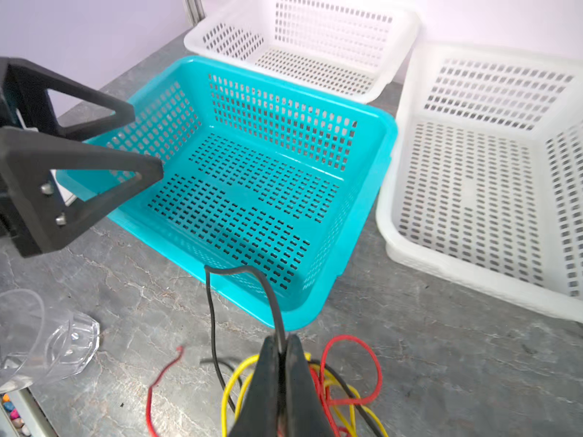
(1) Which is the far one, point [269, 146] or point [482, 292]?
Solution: point [269, 146]
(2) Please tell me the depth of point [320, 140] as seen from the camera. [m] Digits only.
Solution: 0.363
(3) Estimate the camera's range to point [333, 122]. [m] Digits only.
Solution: 0.330
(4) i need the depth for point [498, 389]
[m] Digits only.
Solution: 0.269
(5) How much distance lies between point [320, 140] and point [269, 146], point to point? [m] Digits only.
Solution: 0.095
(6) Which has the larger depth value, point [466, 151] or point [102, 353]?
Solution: point [466, 151]
